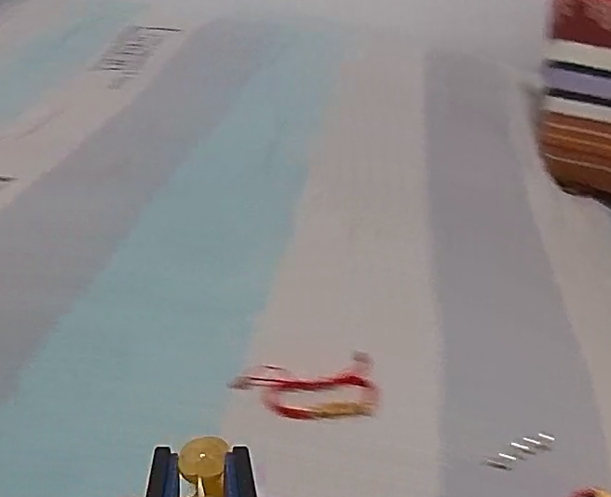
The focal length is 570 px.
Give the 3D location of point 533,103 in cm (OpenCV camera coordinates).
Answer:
(43.0, -27.6, 99.5)

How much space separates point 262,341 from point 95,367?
0.127 metres

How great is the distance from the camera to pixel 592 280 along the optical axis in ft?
1.976

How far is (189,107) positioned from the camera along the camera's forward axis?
81.2 cm

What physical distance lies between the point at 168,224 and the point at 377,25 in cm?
79.4

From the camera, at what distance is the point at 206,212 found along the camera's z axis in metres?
0.586

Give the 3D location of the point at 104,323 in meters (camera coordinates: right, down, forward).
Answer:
(-0.154, 0.056, 0.421)

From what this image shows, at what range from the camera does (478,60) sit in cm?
111.5

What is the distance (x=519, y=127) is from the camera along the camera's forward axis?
91.7cm

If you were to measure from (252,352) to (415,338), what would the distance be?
0.451ft

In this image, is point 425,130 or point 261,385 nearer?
point 261,385

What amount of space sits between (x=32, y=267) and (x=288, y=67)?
0.644 metres

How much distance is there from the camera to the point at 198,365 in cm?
40.0

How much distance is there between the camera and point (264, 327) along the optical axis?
1.464 ft

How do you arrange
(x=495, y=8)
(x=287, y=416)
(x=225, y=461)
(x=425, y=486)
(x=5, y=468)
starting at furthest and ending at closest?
(x=495, y=8) > (x=287, y=416) > (x=425, y=486) > (x=5, y=468) > (x=225, y=461)

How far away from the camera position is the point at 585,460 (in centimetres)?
37.6

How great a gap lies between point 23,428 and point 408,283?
0.357m

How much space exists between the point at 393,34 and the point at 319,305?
852 millimetres

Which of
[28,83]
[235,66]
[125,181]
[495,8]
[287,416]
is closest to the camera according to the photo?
[287,416]

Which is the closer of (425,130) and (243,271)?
(243,271)

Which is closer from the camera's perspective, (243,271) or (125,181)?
(243,271)

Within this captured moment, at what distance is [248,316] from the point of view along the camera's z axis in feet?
1.489

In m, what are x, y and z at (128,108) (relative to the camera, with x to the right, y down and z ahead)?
(-0.252, -0.211, 0.801)
